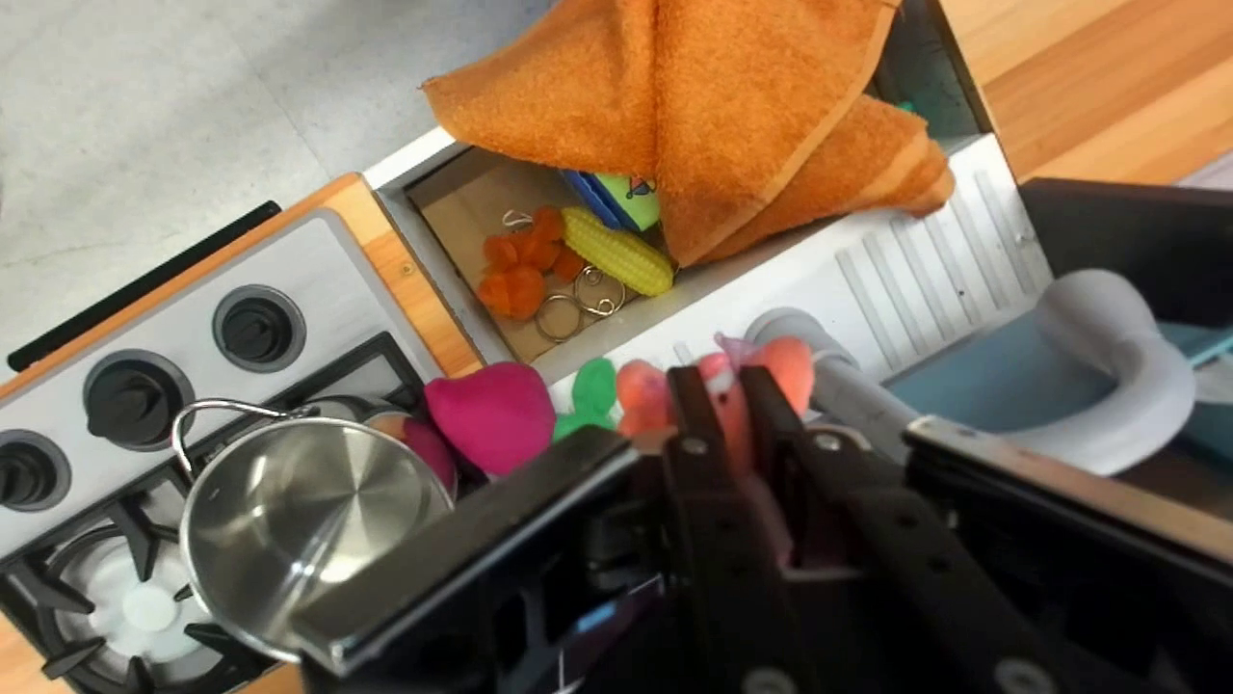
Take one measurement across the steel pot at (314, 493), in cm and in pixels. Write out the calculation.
Physical span ~ 10.7 cm
Opposite edges: (191, 583), (352, 422)
Apparent span = sqrt((352 - 191)**2 + (583 - 422)**2) = 228 px
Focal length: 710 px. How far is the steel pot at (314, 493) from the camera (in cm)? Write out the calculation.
Depth = focal length * physical span / apparent span = 710 * 10.7 / 228 = 33.3 cm
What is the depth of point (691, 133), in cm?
36.1
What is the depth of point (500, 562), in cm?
9.5
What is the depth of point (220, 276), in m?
0.36
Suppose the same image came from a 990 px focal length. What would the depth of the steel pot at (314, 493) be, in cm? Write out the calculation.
Depth = focal length * physical span / apparent span = 990 * 10.7 / 228 = 46.5 cm
